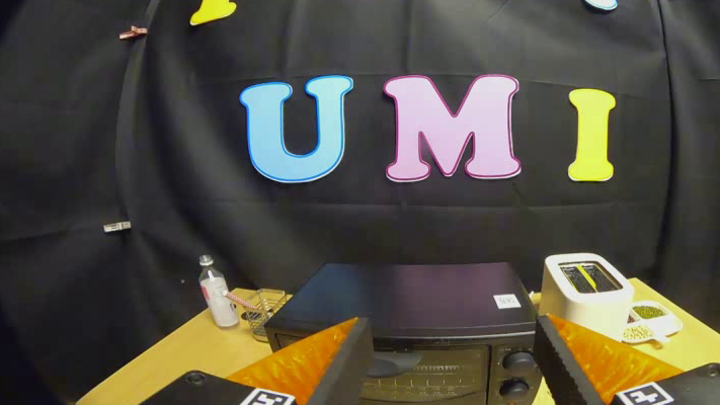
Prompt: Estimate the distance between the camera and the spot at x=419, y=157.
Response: 32.8 inches.

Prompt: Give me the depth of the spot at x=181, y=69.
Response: 34.4 inches.

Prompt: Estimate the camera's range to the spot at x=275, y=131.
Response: 34.3 inches.

